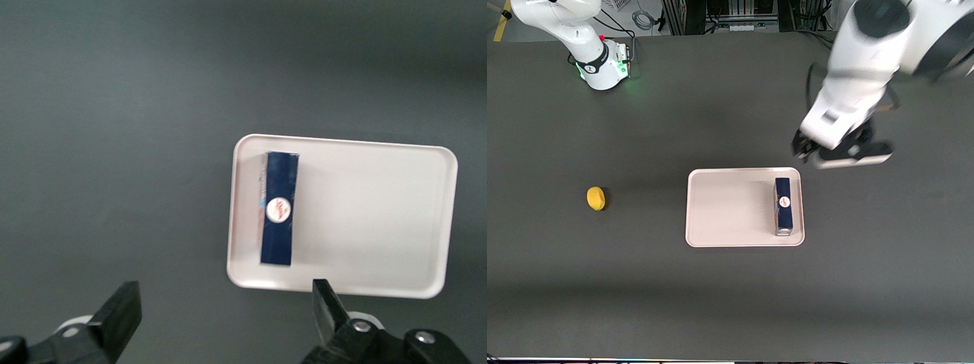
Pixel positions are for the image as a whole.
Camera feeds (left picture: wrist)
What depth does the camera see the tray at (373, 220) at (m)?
0.485 metres from the camera.
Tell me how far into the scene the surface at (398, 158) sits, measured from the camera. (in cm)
Depth: 47.5 centimetres.
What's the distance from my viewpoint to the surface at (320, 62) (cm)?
It's roughly 46.6 centimetres from the lens.
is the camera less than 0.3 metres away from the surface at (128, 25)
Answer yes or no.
No
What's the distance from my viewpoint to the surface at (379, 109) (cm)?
Depth: 47.0 centimetres.
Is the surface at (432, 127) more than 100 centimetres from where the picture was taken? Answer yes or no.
No
